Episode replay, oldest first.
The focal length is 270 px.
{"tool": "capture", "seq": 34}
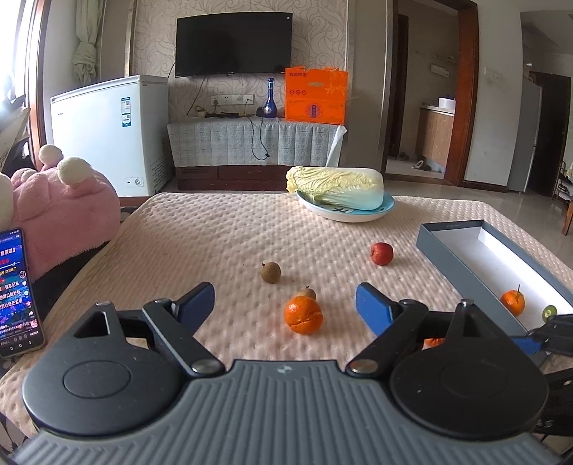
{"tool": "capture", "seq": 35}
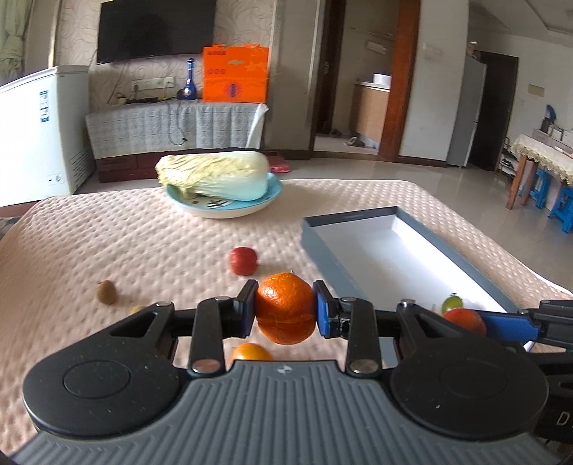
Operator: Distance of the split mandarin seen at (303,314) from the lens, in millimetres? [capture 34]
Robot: 247
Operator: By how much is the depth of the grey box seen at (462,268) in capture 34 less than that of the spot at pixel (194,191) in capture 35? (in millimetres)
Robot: 139
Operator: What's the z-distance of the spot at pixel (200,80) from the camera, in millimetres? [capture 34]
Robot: 1881
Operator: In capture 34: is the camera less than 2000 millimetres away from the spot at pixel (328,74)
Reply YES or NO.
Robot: YES
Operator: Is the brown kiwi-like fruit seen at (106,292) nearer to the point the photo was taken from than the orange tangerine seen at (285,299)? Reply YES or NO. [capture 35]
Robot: NO
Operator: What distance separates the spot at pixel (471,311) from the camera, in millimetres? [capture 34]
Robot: 78
